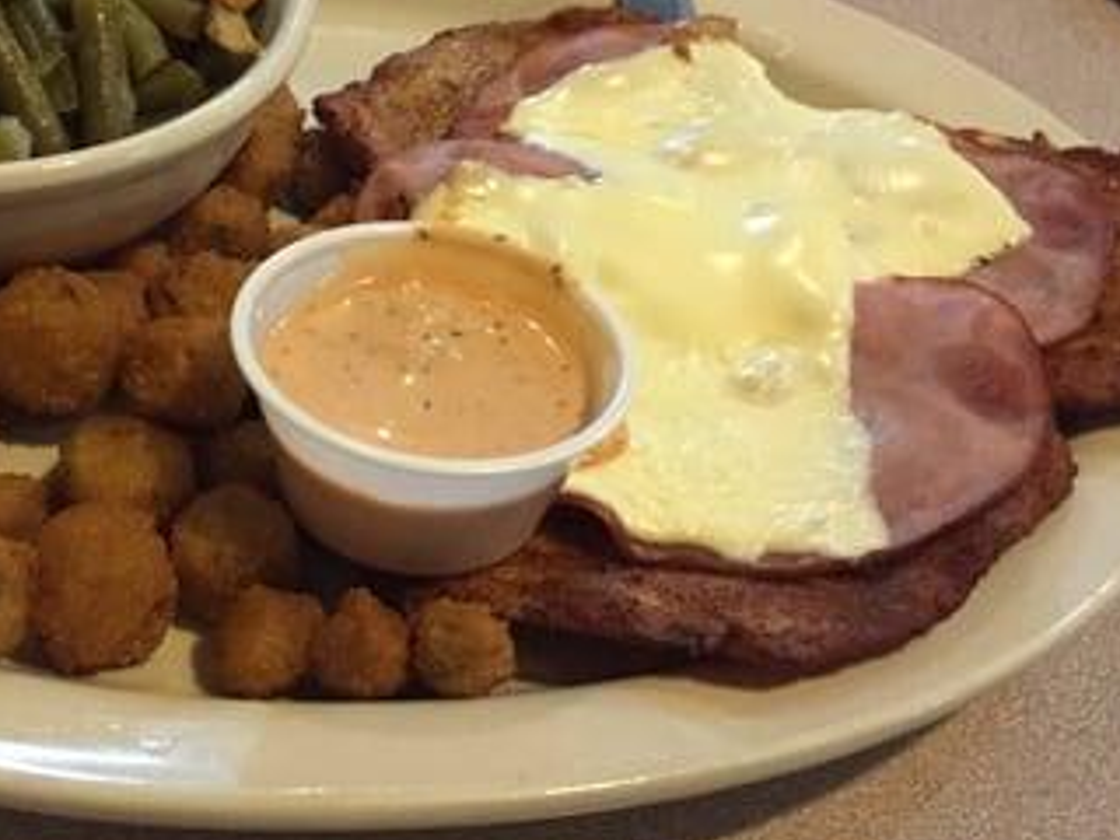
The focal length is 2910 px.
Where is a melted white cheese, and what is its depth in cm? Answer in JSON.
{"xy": [733, 281], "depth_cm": 46.2}
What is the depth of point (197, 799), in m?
0.388
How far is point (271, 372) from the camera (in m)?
0.431
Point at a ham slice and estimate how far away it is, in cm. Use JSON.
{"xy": [922, 418], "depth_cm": 45.0}
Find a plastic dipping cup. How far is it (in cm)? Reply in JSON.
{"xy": [400, 481], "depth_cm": 41.3}
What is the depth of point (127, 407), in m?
0.461
